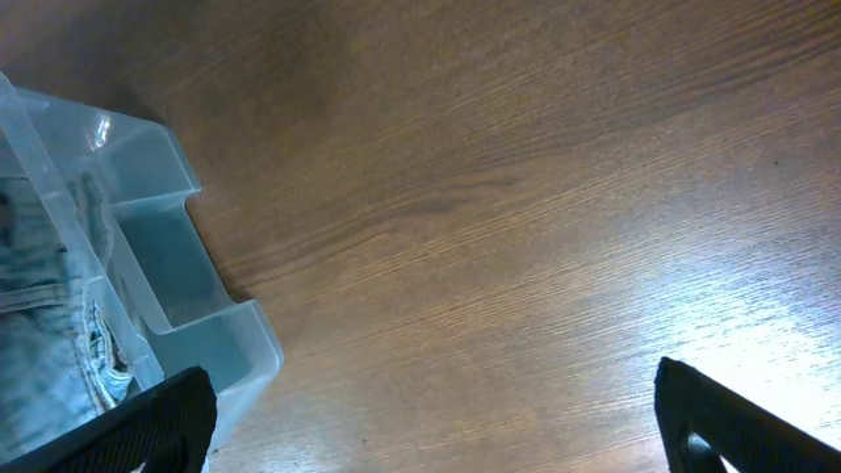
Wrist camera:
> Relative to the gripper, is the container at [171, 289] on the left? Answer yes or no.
Yes
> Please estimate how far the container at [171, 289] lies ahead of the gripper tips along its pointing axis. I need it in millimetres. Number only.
198
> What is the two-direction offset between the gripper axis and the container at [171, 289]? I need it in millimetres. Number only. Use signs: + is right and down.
-184, 97
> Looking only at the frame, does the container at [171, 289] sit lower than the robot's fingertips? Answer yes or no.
No
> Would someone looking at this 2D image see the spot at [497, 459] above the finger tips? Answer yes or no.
No
